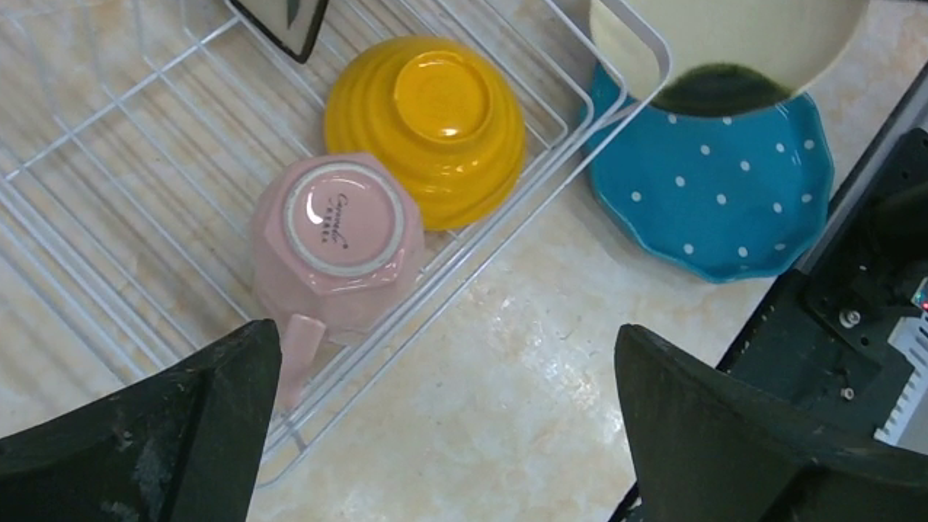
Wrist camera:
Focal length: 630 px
Prompt: Operator question: is the yellow-orange bowl @ column 421, row 108 on the right of the gripper?
Response: no

Prompt: Suppose you drive the end effector forward by 10 centimetres. Would you still come up short of the yellow-orange bowl @ column 421, row 108?
Response: yes

Prompt: How far to the side of the end effector does the pink cup @ column 335, row 220 lie?
Response: 4.3 centimetres left or so.

Prompt: how far the dish rack @ column 35, row 50 from gripper fingers
Response: Roughly 36.3 centimetres.

Prompt: How far ahead of your fingertips is the pink cup @ column 335, row 220, counting only the way the gripper faces?
Response: About 9.3 centimetres along the axis.

